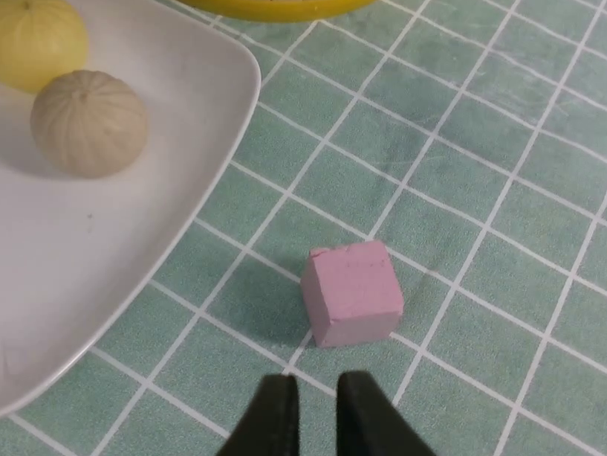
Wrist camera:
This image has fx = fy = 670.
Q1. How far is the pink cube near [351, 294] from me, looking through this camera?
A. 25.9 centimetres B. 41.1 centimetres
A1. A

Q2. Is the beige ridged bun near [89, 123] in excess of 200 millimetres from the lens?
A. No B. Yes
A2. B

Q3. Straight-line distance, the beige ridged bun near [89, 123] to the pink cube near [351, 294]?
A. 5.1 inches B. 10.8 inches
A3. A

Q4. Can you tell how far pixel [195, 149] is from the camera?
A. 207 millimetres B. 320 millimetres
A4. B

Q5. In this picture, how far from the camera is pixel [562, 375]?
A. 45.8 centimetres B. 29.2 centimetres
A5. B

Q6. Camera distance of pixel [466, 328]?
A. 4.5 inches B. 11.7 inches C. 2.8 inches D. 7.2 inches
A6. B

